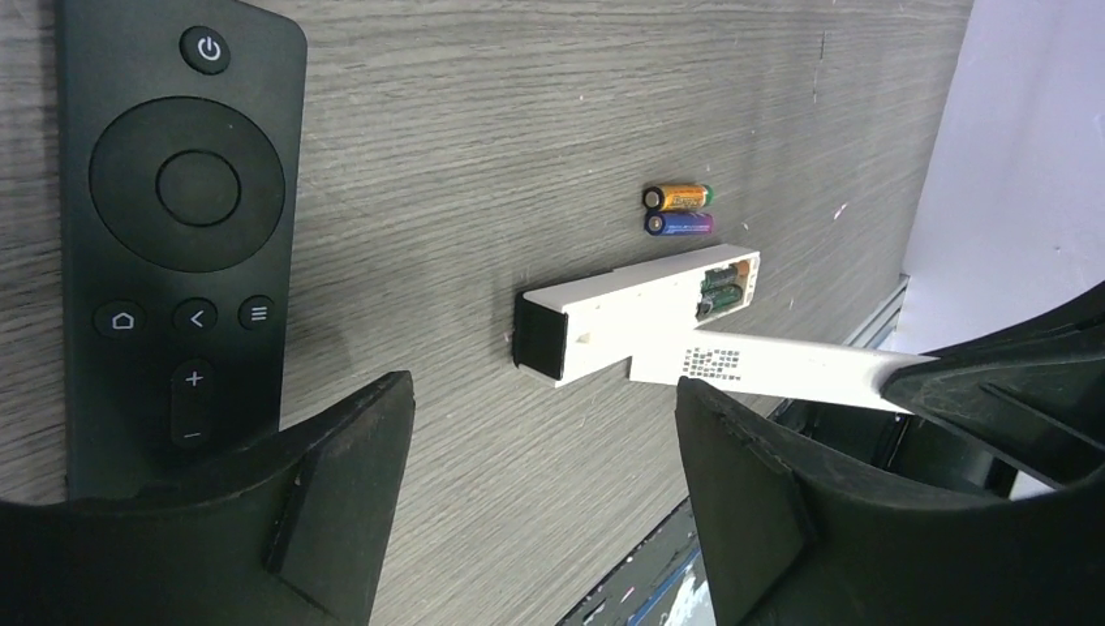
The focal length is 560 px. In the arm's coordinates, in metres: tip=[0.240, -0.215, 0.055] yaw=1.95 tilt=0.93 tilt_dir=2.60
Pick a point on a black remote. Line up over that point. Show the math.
Black remote: at (181, 72)
Spot straight below the gripper: (442, 340)
Offset right in the image ≈ -0.062 m
Offset up in the image ≈ 0.074 m
Image right, in the arm's axes = (cos(yaw), sin(yaw)) = (cos(1.95), sin(1.95)) = (-0.370, 0.929)
Image up, in the arm's axes = (-sin(yaw), cos(yaw)) = (-0.929, -0.370)
Move = offset right * image right + offset up * image up = -0.062 * (-0.370, 0.929) + 0.074 * (-0.929, -0.370) = (-0.046, -0.085) m
Target = tip + move = (0.240, -0.215) + (-0.046, -0.085) = (0.194, -0.300) m
Distance to move = sqrt((-0.046)^2 + (-0.085)^2) = 0.097 m
Already lined up (within 0.02 m)? 0.097 >= 0.02, so no
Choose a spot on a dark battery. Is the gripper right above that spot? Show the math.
Dark battery: at (665, 224)
Spot straight below the gripper: (442, 340)
Offset right in the image ≈ 0.107 m
Offset up in the image ≈ 0.022 m
Image right, in the arm's axes = (cos(yaw), sin(yaw)) = (cos(1.95), sin(1.95)) = (-0.370, 0.929)
Image up, in the arm's axes = (-sin(yaw), cos(yaw)) = (-0.929, -0.370)
Move = offset right * image right + offset up * image up = 0.107 * (-0.370, 0.929) + 0.022 * (-0.929, -0.370) = (-0.060, 0.091) m
Target = tip + move = (0.240, -0.215) + (-0.060, 0.091) = (0.180, -0.124) m
Distance to move = sqrt((-0.060)^2 + 0.091^2) = 0.109 m
Lined up (within 0.02 m)? 0.109 >= 0.02, so no
